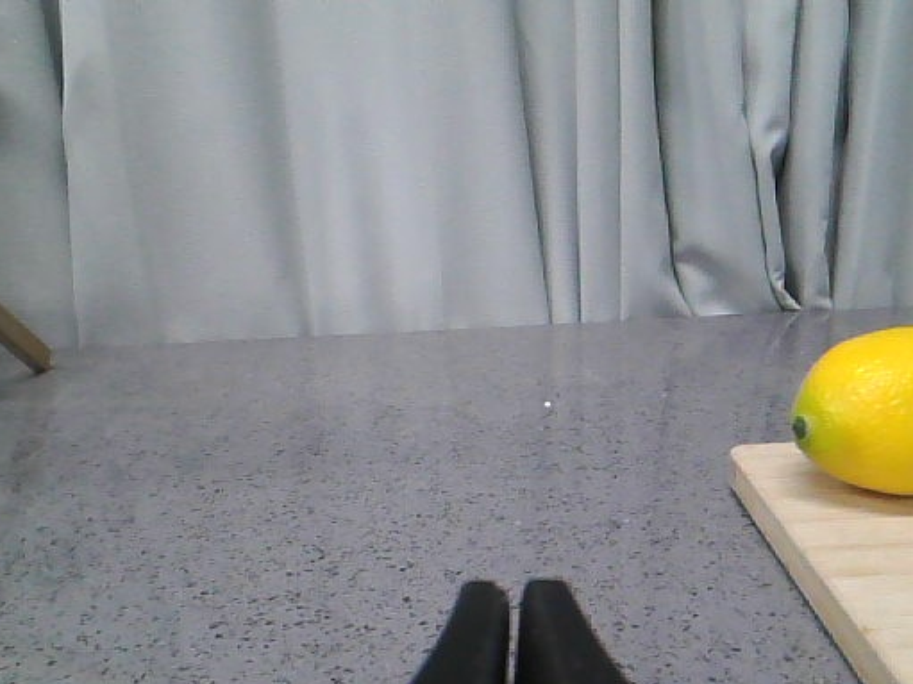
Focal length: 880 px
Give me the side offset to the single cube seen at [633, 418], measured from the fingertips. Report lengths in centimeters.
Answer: I can't tell, because I don't see any single cube.
